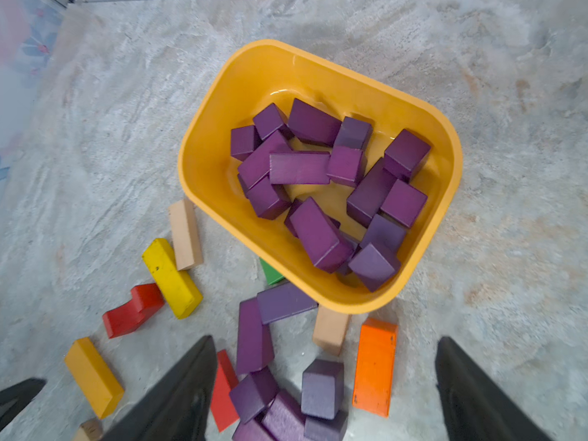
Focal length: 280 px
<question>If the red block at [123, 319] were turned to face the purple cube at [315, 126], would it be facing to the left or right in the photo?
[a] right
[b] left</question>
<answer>[a] right</answer>
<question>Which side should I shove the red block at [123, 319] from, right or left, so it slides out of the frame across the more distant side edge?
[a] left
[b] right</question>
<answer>[a] left</answer>
